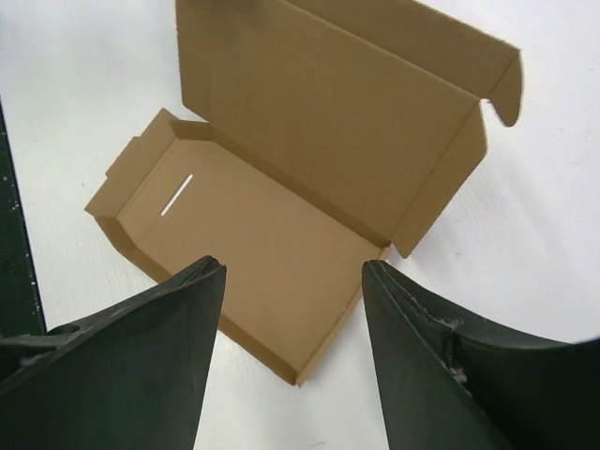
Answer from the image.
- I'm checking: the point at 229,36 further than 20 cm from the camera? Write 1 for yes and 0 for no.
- 1
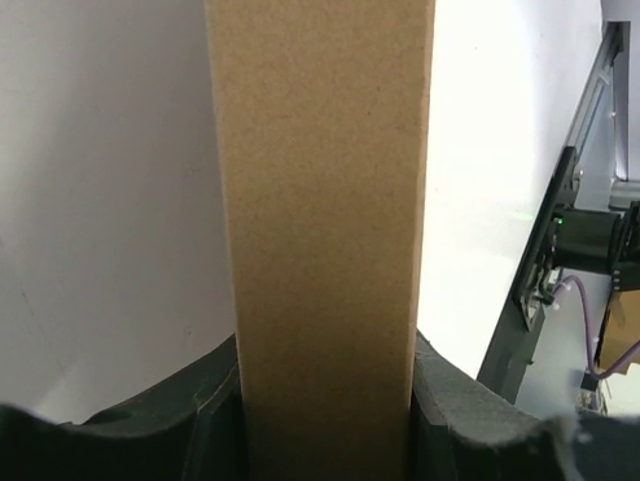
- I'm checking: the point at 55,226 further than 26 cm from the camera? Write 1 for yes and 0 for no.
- 0
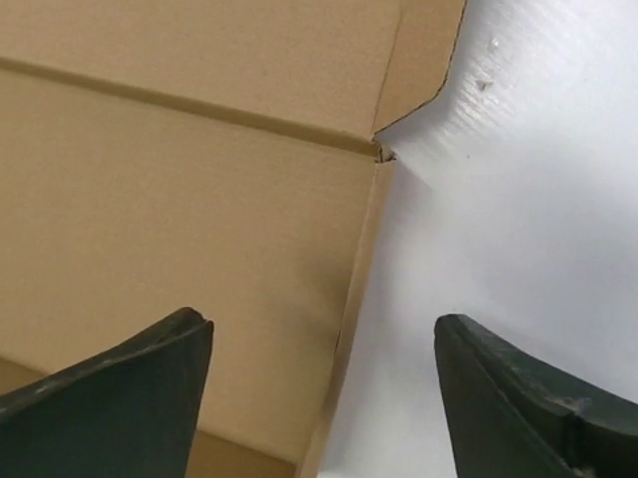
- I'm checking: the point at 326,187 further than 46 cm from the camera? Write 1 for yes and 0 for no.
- 0
